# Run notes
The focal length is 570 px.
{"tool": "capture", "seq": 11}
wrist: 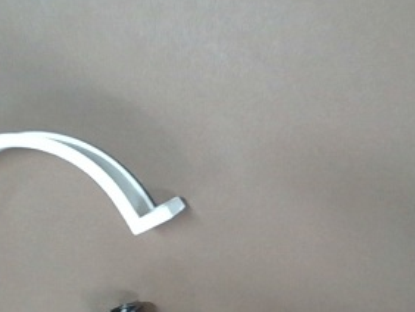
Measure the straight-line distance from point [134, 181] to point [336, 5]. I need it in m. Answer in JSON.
{"estimate_m": 0.147}
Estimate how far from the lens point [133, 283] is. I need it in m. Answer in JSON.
{"estimate_m": 0.343}
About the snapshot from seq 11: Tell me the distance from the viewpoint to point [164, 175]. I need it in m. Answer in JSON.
{"estimate_m": 0.332}
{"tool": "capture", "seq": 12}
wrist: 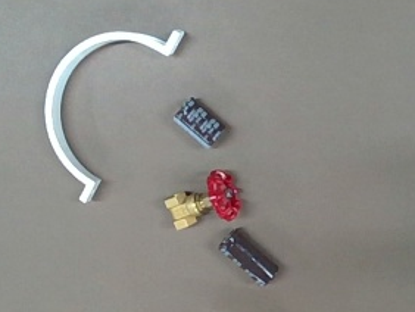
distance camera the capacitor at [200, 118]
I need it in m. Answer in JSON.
{"estimate_m": 0.566}
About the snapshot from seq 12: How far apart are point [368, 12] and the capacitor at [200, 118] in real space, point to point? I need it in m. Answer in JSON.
{"estimate_m": 0.192}
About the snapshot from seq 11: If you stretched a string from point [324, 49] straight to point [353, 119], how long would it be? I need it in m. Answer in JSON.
{"estimate_m": 0.041}
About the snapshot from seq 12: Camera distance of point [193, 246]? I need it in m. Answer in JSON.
{"estimate_m": 0.606}
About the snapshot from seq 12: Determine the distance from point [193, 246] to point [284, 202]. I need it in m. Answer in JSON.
{"estimate_m": 0.108}
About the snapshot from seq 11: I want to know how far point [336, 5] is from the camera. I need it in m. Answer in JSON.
{"estimate_m": 0.304}
